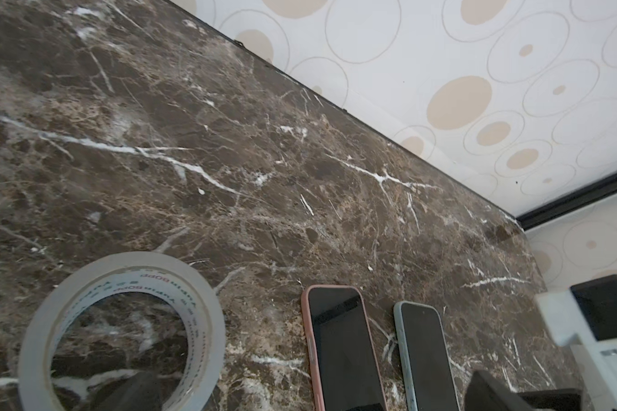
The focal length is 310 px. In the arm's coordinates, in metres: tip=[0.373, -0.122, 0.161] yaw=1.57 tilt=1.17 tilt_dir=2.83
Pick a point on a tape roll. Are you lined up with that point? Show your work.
Tape roll: pixel (151, 273)
Where the gripper would land if lowered straight down: (197, 410)
Gap right in the image ≈ -0.041 m
Gap up in the image ≈ 0.067 m
Image right, in the arm's axes = (cos(yaw), sin(yaw)) = (cos(1.57), sin(1.57)) = (0.001, 1.000)
Image up, in the arm's axes = (-sin(yaw), cos(yaw)) = (-1.000, 0.001)
Move = gap right × image right + gap up × image up = -0.041 × (0.001, 1.000) + 0.067 × (-1.000, 0.001) = (-0.067, -0.041) m
Target = tip + move = (0.373, -0.122) + (-0.067, -0.041) = (0.306, -0.163) m
Distance to move = √((-0.067)² + (-0.041)²) = 0.079 m
Lined up (within 0.02 m)? 0.079 ≥ 0.02, so no
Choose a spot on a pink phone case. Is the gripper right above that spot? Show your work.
Pink phone case: pixel (306, 308)
Where the gripper would land if lowered straight down: (197, 410)
Gap right in the image ≈ 0.096 m
Gap up in the image ≈ 0.081 m
Image right, in the arm's axes = (cos(yaw), sin(yaw)) = (cos(1.57), sin(1.57)) = (0.001, 1.000)
Image up, in the arm's axes = (-sin(yaw), cos(yaw)) = (-1.000, 0.001)
Move = gap right × image right + gap up × image up = 0.096 × (0.001, 1.000) + 0.081 × (-1.000, 0.001) = (-0.081, 0.096) m
Target = tip + move = (0.373, -0.122) + (-0.081, 0.096) = (0.292, -0.026) m
Distance to move = √((-0.081)² + 0.096²) = 0.126 m
Lined up (within 0.02 m)? 0.126 ≥ 0.02, so no
